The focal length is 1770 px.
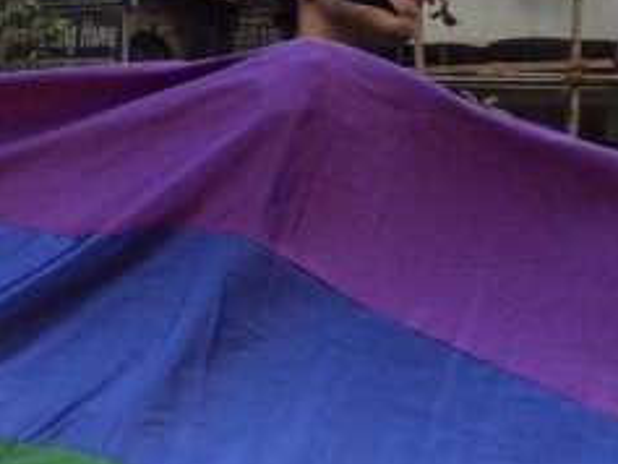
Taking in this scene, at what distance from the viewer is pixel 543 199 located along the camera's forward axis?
2349 millimetres

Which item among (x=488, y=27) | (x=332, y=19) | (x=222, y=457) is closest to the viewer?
(x=222, y=457)

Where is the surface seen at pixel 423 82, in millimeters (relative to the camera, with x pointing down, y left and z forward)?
(-197, -150, 2366)

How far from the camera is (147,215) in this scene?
2.38 metres

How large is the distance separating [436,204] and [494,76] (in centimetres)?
878

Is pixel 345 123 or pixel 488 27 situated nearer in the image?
pixel 345 123

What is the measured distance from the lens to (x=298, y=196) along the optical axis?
235 cm

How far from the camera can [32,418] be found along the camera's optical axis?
7.48ft

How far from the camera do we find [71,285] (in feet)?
7.82

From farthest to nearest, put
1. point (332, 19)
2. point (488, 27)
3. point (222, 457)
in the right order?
point (488, 27)
point (332, 19)
point (222, 457)

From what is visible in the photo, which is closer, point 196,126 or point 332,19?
point 196,126

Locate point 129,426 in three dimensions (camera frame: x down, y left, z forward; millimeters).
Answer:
(245, 226, 2227)

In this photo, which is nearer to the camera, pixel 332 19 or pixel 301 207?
pixel 301 207

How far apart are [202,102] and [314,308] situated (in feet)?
1.08

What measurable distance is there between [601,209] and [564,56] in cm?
956

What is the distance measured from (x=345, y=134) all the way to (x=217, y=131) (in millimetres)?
173

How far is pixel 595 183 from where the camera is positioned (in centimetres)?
233

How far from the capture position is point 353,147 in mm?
2347

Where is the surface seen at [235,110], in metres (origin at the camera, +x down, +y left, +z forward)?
(-0.16, 0.10, 2.38)

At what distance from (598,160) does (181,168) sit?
54 cm

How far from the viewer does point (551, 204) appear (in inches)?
92.4

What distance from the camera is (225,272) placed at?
7.56 ft

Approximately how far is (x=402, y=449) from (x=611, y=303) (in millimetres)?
336
